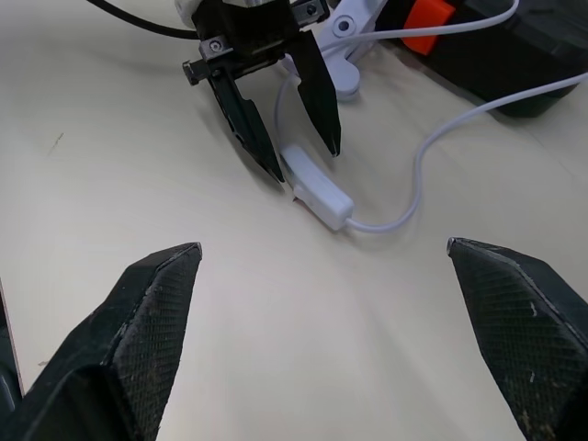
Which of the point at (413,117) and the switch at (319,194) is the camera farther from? the point at (413,117)
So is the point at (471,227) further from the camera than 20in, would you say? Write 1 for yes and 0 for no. 0
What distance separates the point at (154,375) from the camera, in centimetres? That's 7.0cm.
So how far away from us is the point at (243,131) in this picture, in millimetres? It's roughly 219mm from the lens.
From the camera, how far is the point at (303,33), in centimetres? Approximately 21.8cm.
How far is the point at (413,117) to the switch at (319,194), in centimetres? Around 12.9cm.
